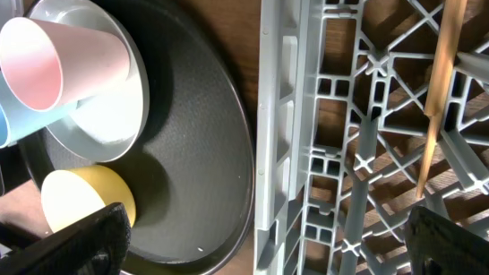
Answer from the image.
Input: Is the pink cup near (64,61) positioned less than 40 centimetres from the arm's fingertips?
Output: Yes
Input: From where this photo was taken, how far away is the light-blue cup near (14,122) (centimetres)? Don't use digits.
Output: Twenty-seven centimetres
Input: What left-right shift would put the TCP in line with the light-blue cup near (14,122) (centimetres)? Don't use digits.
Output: Twenty-four centimetres left
